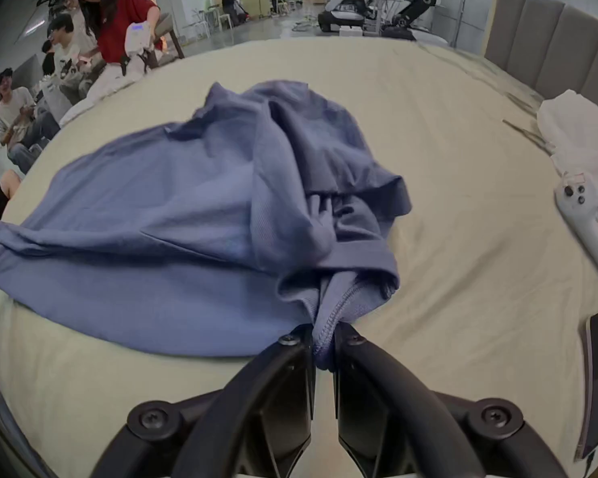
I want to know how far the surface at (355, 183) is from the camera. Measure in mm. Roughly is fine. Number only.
153
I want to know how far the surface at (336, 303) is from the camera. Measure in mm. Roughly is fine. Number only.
110
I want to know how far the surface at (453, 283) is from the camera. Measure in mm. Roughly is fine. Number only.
140
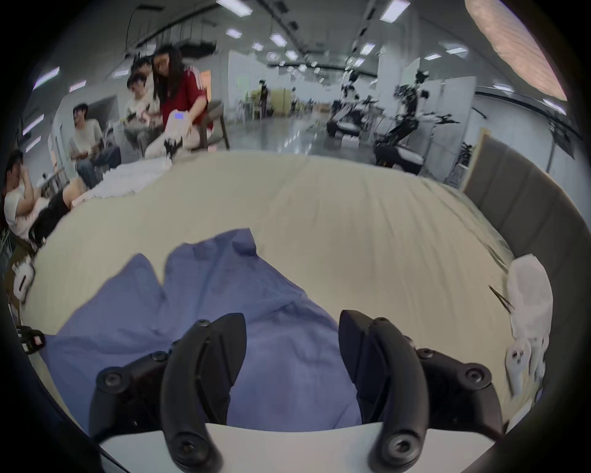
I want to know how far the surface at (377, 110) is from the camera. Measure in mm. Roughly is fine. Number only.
2721
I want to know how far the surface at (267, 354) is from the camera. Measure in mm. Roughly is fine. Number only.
169
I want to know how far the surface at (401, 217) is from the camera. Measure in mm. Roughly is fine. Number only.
386
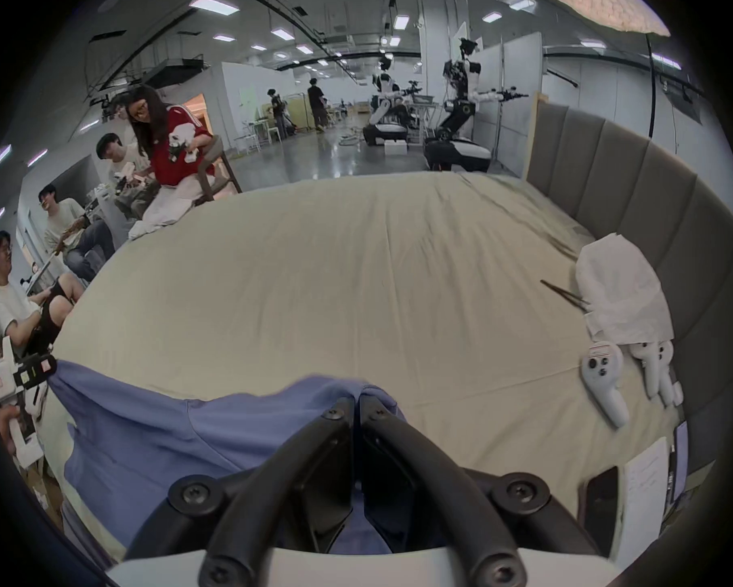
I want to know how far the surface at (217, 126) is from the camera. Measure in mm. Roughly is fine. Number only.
4274
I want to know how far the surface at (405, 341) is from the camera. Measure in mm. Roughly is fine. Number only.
289
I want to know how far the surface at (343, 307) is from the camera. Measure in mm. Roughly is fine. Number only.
337
